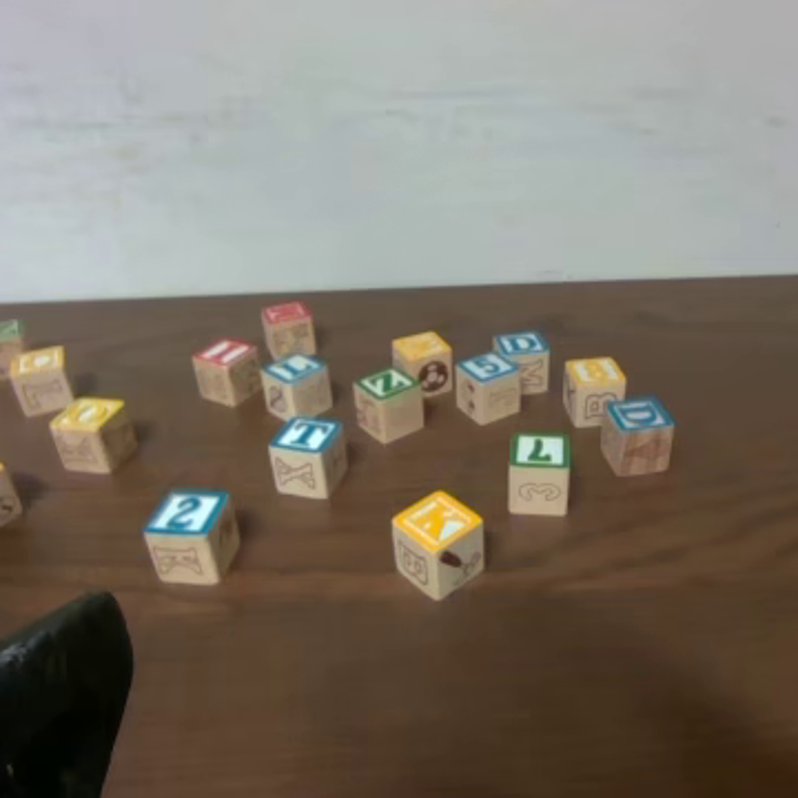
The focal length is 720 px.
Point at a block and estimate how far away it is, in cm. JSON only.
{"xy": [440, 557], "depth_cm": 30.2}
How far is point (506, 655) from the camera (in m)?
0.291
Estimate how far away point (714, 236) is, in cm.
61.5
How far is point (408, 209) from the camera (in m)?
0.585
